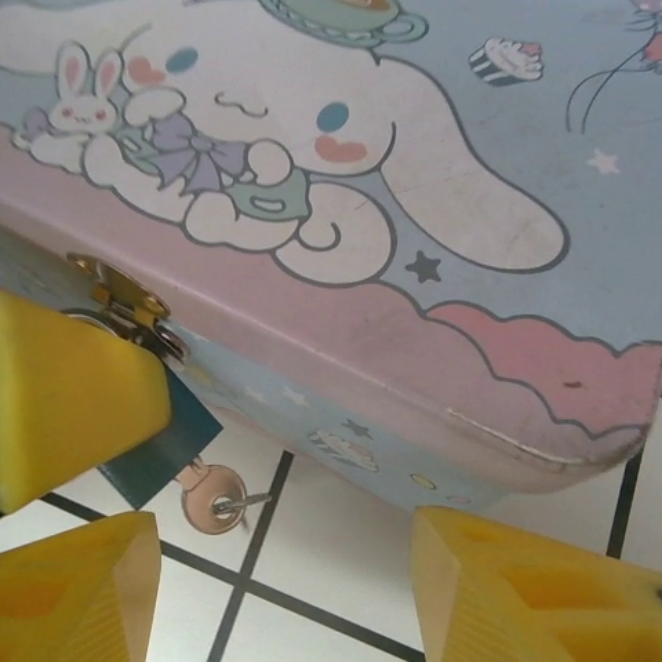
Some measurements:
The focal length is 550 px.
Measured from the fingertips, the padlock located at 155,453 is 33 mm away.
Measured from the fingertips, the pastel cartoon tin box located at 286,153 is 71 mm away.
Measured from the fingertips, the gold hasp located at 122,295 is 56 mm away.
